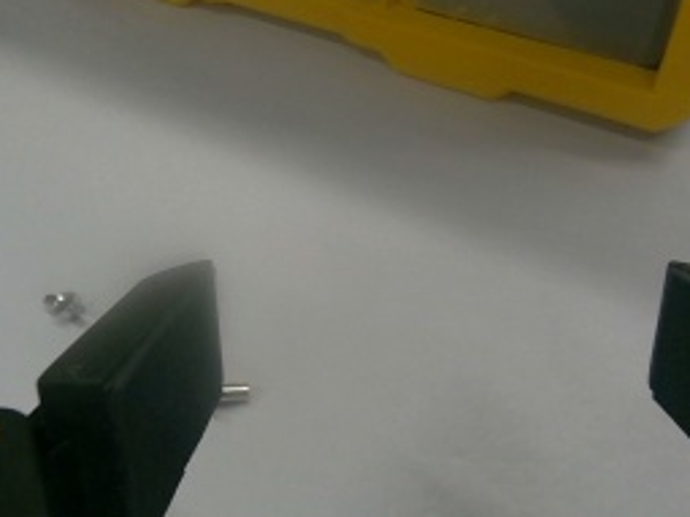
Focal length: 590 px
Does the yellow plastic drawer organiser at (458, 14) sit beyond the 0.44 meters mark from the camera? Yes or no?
no
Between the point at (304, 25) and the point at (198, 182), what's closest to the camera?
the point at (198, 182)
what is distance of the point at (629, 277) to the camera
0.182 meters
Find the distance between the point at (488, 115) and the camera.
0.244 meters
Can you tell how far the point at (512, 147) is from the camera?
0.229 meters
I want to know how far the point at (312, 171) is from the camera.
0.231 meters
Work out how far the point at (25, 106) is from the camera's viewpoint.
0.280 meters
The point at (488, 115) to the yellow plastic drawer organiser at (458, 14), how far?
0.045 meters
